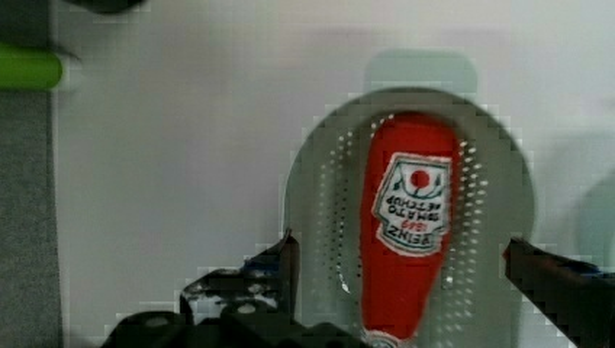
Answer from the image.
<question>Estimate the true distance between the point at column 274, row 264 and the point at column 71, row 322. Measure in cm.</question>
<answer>I'd say 30.8cm.</answer>
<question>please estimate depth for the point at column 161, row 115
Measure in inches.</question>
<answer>14.5in or so.</answer>
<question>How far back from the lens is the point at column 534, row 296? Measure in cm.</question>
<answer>Estimated at 14.9cm.</answer>
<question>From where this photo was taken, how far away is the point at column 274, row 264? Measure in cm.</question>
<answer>12.9cm.</answer>
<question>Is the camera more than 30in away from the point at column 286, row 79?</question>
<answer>No.</answer>
